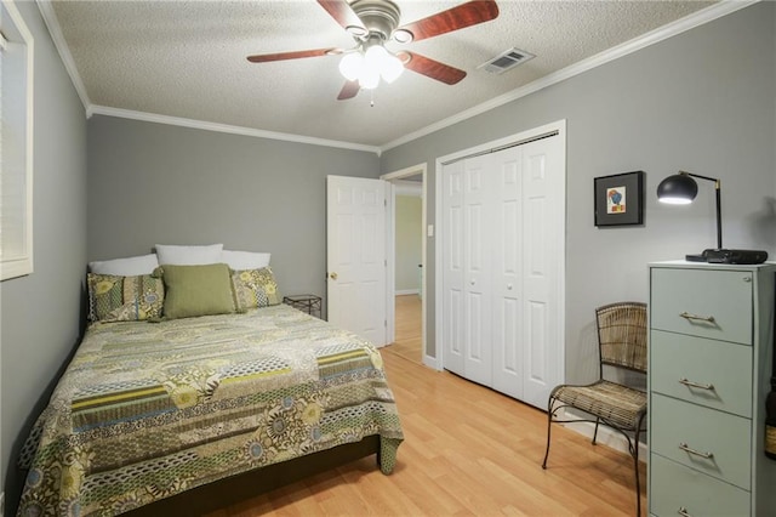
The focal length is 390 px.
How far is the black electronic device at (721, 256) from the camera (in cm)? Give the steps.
Edges: (686, 255), (768, 257)
Real size: about 33.2 cm
Size in pixels = sqrt((768 - 686)^2 + (257 - 255)^2) = 82 px
Distance from the camera = focal length * real size / size in pixels = 390 * 33.2 / 82 = 157.9 cm
